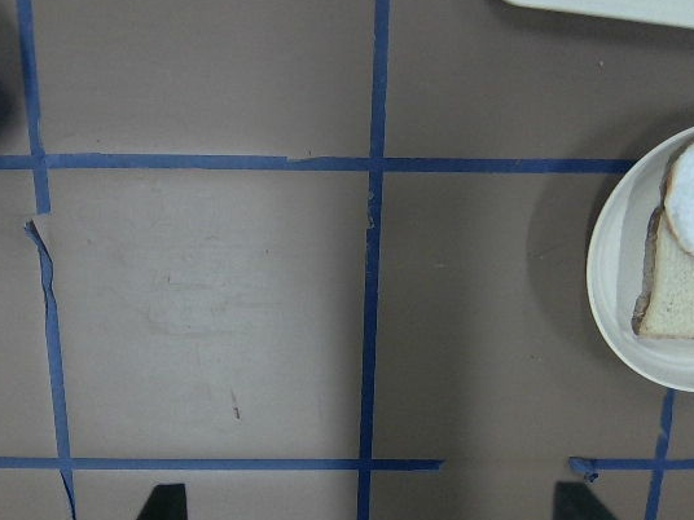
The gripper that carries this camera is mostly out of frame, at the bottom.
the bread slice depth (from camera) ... 437mm.
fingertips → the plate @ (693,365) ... 404mm.
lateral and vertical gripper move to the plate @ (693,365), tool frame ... 272mm to the right, 39mm down.
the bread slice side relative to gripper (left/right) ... Right.
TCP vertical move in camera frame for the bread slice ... Up.
